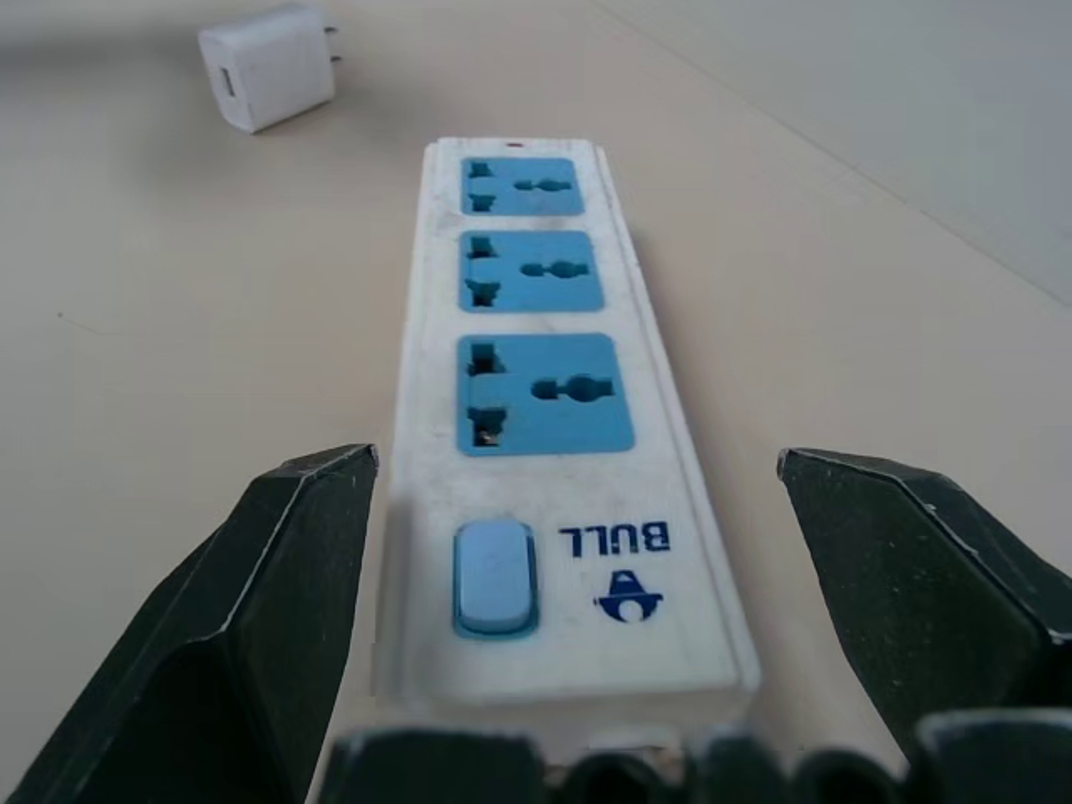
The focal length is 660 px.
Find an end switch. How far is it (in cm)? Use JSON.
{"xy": [494, 578], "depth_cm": 9.3}
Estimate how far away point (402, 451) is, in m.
0.11
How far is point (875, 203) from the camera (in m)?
0.27
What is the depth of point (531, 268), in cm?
15.2
